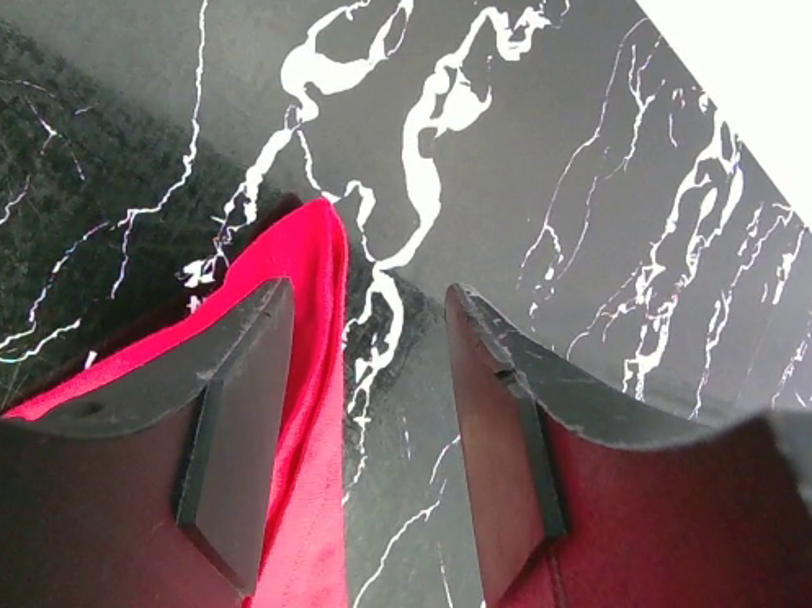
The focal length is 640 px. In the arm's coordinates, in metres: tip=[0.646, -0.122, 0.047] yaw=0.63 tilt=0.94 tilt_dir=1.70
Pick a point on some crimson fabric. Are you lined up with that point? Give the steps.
Crimson fabric: pixel (303, 249)
Going straight down, the gripper lands at: (327, 290)
Gap right in the picture ≈ -0.005 m
Gap up in the picture ≈ 0.011 m
Picture right, in the arm's axes = (cos(yaw), sin(yaw)) = (cos(0.63), sin(0.63)) = (0.808, 0.589)
Picture up, in the arm's axes = (-sin(yaw), cos(yaw)) = (-0.589, 0.808)
Move = gap right × picture right + gap up × picture up = -0.005 × (0.808, 0.589) + 0.011 × (-0.589, 0.808) = (-0.011, 0.006) m
New position = tip + move = (0.646, -0.122) + (-0.011, 0.006) = (0.635, -0.116) m
Distance to move = √((-0.011)² + 0.006²) = 0.013 m
Lined up (within 0.02 m)? 0.013 < 0.02, so yes
